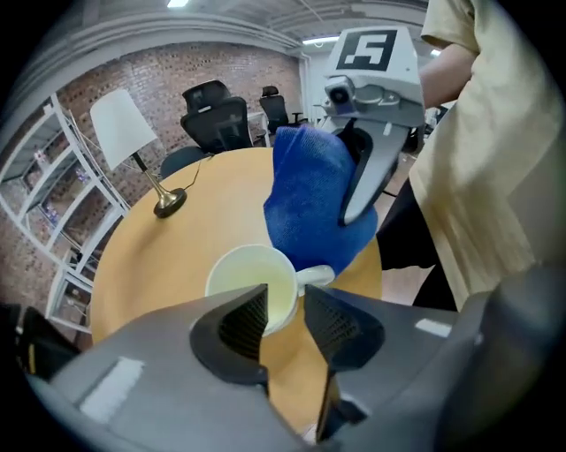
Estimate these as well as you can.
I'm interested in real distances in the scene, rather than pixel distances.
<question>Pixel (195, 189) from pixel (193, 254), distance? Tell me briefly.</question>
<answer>distance from pixel (195, 189) to pixel (193, 254) is roughly 29.1 centimeters</answer>
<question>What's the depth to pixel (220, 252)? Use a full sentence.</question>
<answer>From the viewpoint of this photo, pixel (220, 252) is 24.0 centimeters away.</answer>
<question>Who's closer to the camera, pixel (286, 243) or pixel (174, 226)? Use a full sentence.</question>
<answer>Of the two, pixel (286, 243) and pixel (174, 226), the one nearest the camera is pixel (286, 243).</answer>
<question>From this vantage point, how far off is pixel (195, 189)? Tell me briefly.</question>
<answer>The distance from the camera to pixel (195, 189) is 42.2 centimeters.</answer>
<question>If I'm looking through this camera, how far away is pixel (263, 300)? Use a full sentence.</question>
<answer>The distance from the camera to pixel (263, 300) comes out to 9.1 centimeters.</answer>
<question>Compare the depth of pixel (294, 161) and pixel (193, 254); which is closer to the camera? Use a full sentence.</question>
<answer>In the depth comparison of pixel (294, 161) and pixel (193, 254), the closer one is pixel (294, 161).</answer>
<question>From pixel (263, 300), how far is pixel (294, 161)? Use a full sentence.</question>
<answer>The vector from pixel (263, 300) to pixel (294, 161) has a length of 11.1 centimeters.</answer>
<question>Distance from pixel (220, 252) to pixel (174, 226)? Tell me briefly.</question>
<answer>The distance separating pixel (174, 226) and pixel (220, 252) is roughly 19.8 centimeters.</answer>
